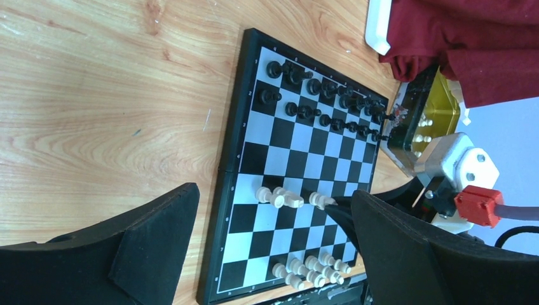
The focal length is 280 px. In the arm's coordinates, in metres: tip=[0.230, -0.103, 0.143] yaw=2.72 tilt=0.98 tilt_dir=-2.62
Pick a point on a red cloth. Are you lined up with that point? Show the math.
Red cloth: at (474, 36)
Spot straight below the gripper: (178, 159)
Gap right in the image: about 0.376 m
Gap up in the image: about 0.157 m
Image right, in the arm's axes = (cos(yaw), sin(yaw)) = (cos(2.72), sin(2.72)) = (-0.912, 0.409)
Image up, in the arm's axes = (-sin(yaw), cos(yaw)) = (-0.409, -0.912)
Move = gap right * image right + gap up * image up = 0.376 * (-0.912, 0.409) + 0.157 * (-0.409, -0.912) = (-0.407, 0.011) m
New position = tip + move = (0.230, -0.103) + (-0.407, 0.011) = (-0.177, -0.092) m
Length of the move = sqrt((-0.407)^2 + 0.011^2) = 0.407 m
Lined up (within 0.02 m)? 0.407 >= 0.02, so no
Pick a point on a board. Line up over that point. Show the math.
Board: at (286, 152)
Spot straight below the gripper: (178, 159)
Gap right in the image: about 0.120 m
Gap up in the image: about -0.001 m
Image right, in the arm's axes = (cos(yaw), sin(yaw)) = (cos(2.72), sin(2.72)) = (-0.912, 0.409)
Image up, in the arm's axes = (-sin(yaw), cos(yaw)) = (-0.409, -0.912)
Move = gap right * image right + gap up * image up = 0.120 * (-0.912, 0.409) + (-0.001) * (-0.409, -0.912) = (-0.109, 0.050) m
New position = tip + move = (0.230, -0.103) + (-0.109, 0.050) = (0.121, -0.053) m
Length of the move = sqrt((-0.109)^2 + 0.050^2) = 0.120 m
Lined up to begin with (within 0.02 m)? 0.120 >= 0.02, so no
